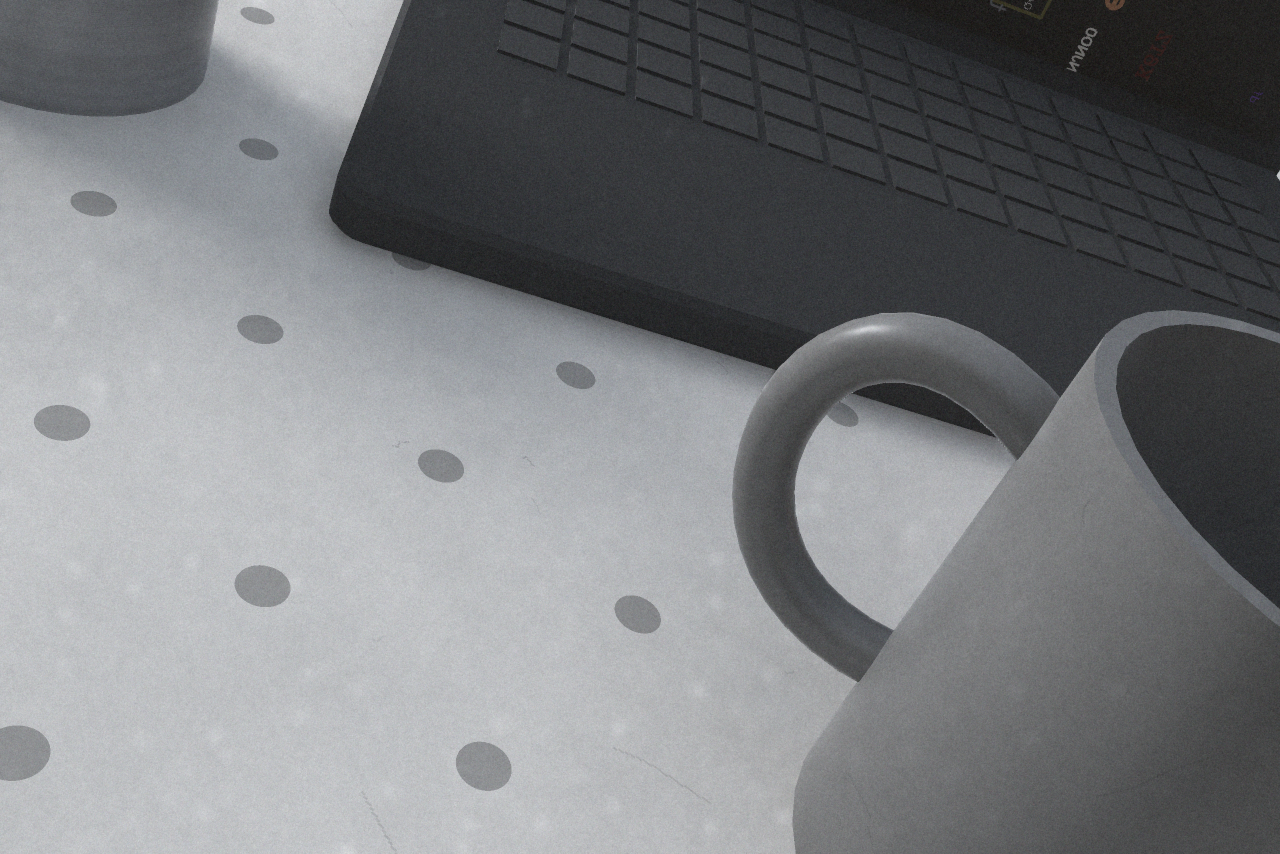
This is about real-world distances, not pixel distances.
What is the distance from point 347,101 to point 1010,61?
0.838 feet

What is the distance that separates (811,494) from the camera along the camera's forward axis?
27.9cm

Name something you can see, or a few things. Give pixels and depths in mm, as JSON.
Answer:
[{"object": "laptop", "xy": [835, 165], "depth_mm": 371}]

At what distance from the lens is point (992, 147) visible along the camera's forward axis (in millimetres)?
421

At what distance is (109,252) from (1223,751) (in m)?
0.209

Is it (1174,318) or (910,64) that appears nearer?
(1174,318)

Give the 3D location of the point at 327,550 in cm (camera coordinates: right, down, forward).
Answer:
(-5.1, 2.0, 22.2)

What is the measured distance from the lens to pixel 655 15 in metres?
0.404

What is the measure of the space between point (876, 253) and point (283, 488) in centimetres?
17.3

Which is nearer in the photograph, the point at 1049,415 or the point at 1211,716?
the point at 1211,716

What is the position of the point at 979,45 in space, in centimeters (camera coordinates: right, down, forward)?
(11.9, -13.3, 47.6)

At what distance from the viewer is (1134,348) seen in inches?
7.20

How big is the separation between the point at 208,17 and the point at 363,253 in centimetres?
6.6

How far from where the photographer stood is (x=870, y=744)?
0.195m

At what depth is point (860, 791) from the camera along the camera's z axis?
195 millimetres

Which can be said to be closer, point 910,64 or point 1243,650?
point 1243,650

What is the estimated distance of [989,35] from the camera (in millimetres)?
474

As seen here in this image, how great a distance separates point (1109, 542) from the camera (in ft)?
0.508
